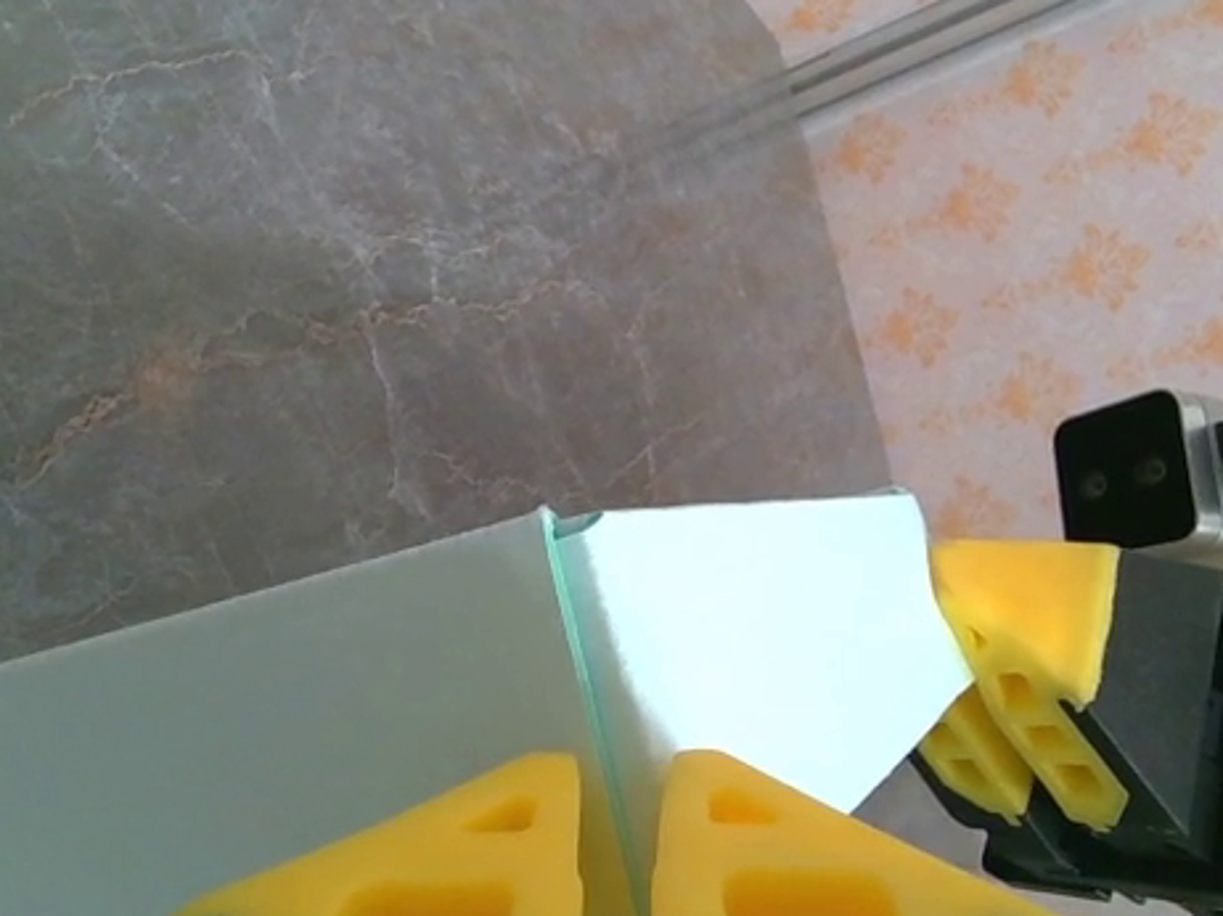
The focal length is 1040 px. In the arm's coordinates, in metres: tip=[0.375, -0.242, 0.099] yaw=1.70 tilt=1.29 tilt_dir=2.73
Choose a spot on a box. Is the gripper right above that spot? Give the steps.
Box: at (295, 718)
Going straight down, the gripper lands at: (171, 859)
Offset right in the picture ≈ -0.007 m (as if seen from straight overhead; perspective puts the point's pixel right of the landing spot)
Offset up in the picture ≈ 0.012 m
Picture right, in the arm's axes = (cos(yaw), sin(yaw)) = (cos(1.70), sin(1.70)) = (-0.129, 0.992)
Picture up, in the arm's axes = (-sin(yaw), cos(yaw)) = (-0.992, -0.129)
Move = offset right × picture right + offset up × picture up = -0.007 × (-0.129, 0.992) + 0.012 × (-0.992, -0.129) = (-0.011, -0.008) m
New position = tip + move = (0.375, -0.242) + (-0.011, -0.008) = (0.364, -0.250) m
Distance to move = √((-0.011)² + (-0.008)²) = 0.014 m
Lined up (within 0.02 m)? 0.014 < 0.02, so yes
